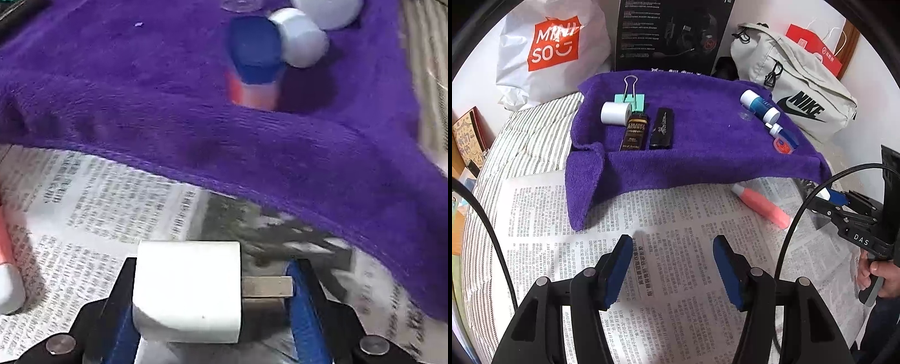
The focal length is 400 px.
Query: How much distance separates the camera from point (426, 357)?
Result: Somewhere near 108 mm.
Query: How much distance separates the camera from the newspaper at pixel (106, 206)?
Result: Somewhere near 151 mm.
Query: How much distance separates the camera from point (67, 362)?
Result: Somewhere near 71 mm.
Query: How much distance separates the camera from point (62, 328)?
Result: Somewhere near 123 mm.
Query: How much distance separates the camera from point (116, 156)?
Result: Somewhere near 154 mm.
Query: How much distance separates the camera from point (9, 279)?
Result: Somewhere near 124 mm.
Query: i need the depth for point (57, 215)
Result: Maybe 149 mm.
